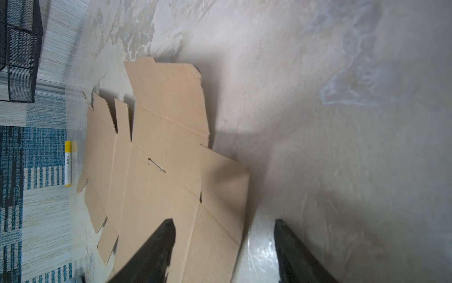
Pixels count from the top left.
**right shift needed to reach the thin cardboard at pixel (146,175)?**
Nope.

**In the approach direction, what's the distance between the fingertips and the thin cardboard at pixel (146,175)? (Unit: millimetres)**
Around 95 millimetres forward.

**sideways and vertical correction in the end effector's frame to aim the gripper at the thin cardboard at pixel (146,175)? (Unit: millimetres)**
You'd move 97 millimetres left and 37 millimetres down.

